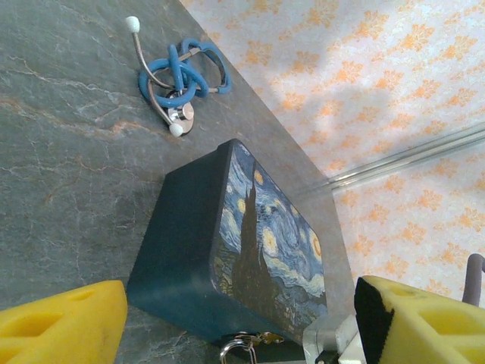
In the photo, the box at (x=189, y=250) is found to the left of the gripper.
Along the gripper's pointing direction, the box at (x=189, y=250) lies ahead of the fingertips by 7.3 centimeters.
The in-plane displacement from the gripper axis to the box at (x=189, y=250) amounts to 3.1 centimeters to the left and 4.2 centimeters down.
